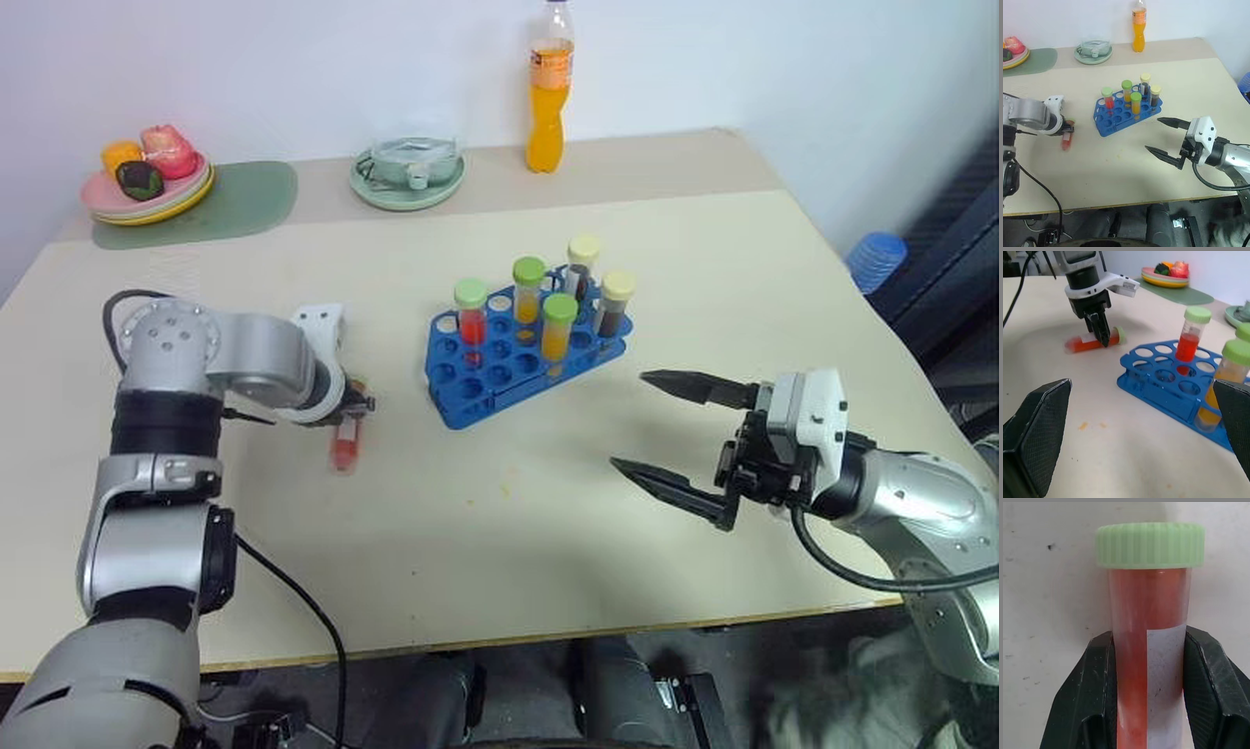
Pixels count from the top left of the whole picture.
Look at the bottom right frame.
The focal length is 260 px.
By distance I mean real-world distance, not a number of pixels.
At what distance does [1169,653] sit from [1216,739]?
27 millimetres

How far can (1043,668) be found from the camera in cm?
10.6

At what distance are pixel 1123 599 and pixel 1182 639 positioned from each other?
0.02 m

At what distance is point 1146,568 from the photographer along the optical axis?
2.73 inches

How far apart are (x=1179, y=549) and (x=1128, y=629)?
0.03m

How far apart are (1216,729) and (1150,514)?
0.230 feet

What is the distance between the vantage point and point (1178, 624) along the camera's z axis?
0.260 ft

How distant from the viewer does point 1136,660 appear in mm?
81

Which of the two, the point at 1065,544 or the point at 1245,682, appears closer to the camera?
the point at 1245,682

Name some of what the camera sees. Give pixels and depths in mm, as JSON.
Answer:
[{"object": "red test tube", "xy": [1148, 672], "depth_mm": 81}]

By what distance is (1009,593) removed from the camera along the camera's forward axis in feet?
0.31

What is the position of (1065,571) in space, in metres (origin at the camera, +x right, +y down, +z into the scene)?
(-0.022, -0.019, 0.092)

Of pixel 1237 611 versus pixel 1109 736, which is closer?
pixel 1109 736

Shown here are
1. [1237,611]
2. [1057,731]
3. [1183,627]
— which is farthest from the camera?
[1237,611]

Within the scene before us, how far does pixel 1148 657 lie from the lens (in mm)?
80

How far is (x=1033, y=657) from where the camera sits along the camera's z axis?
4.11 inches

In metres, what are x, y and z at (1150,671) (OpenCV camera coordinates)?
(0.007, 0.014, 0.081)

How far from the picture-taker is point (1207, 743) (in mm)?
67
